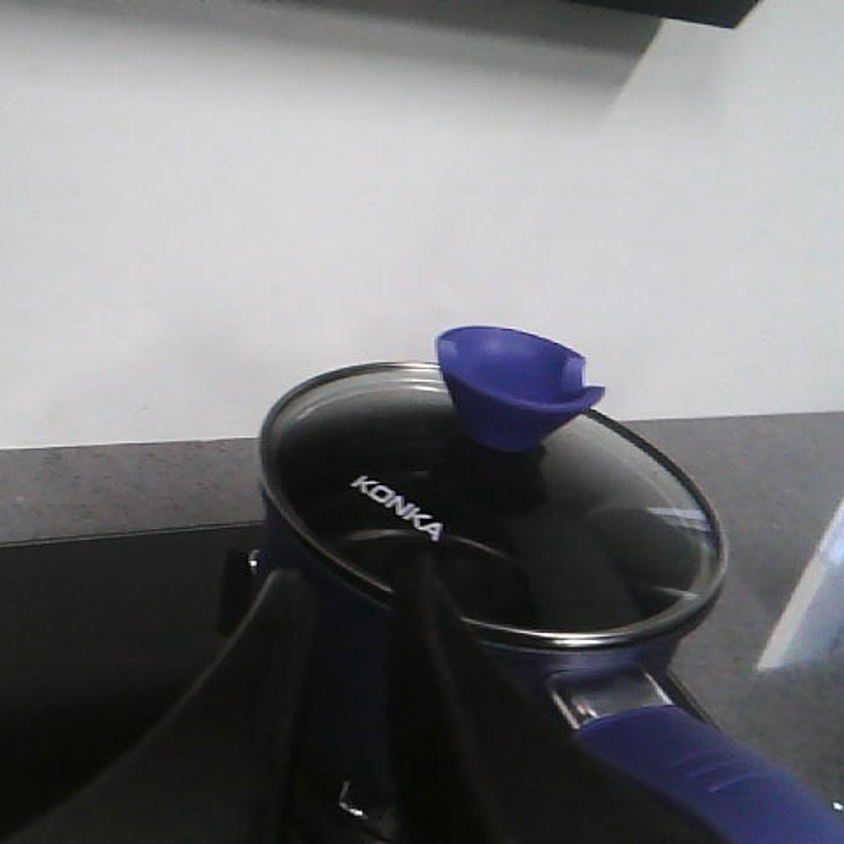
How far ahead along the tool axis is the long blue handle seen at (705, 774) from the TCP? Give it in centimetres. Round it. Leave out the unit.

7

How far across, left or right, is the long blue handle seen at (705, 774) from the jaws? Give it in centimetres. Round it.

right by 9

